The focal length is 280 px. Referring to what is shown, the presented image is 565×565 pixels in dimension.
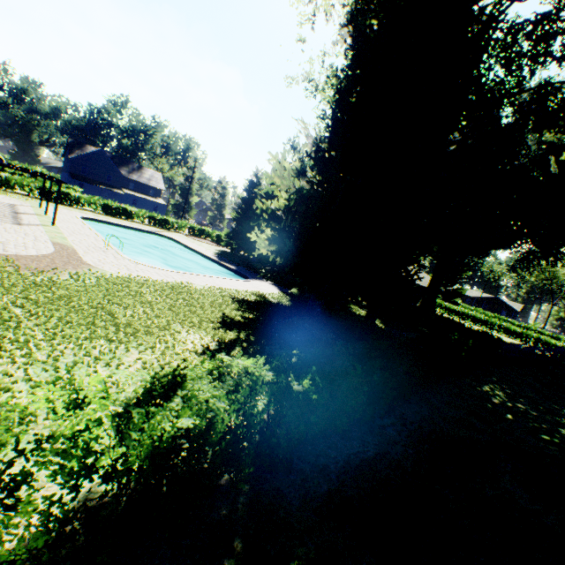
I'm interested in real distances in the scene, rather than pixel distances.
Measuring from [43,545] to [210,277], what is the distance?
1728 centimetres

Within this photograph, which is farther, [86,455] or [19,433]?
[19,433]

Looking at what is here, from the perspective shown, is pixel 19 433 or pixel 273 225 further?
pixel 273 225

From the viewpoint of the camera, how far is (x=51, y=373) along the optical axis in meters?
5.66

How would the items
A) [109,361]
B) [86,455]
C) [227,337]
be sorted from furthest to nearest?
[227,337], [109,361], [86,455]

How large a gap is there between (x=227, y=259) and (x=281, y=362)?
2685 cm

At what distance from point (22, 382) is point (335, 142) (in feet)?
50.2

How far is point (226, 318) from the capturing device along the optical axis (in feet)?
39.9

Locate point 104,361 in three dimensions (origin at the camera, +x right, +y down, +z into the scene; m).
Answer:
(-4.22, 1.88, 6.71)

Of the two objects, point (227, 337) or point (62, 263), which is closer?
point (227, 337)

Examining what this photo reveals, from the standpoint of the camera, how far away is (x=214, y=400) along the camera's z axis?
3619 mm

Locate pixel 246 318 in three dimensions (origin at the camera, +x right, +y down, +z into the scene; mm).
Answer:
(-1651, 1651, 13047)

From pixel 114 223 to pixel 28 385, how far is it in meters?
31.9

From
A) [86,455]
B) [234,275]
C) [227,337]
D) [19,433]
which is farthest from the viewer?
[234,275]

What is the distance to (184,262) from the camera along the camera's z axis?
108 feet

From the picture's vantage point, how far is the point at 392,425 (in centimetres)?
783

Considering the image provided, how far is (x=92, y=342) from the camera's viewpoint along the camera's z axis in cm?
722

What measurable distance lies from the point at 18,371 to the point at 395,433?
868cm

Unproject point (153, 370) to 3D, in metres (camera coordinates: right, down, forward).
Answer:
(-3.16, 2.14, 6.90)

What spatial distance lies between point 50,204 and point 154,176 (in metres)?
50.4

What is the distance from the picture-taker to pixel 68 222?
2334 centimetres

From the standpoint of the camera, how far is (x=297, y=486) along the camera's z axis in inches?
194

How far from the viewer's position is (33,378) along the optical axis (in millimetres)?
5508
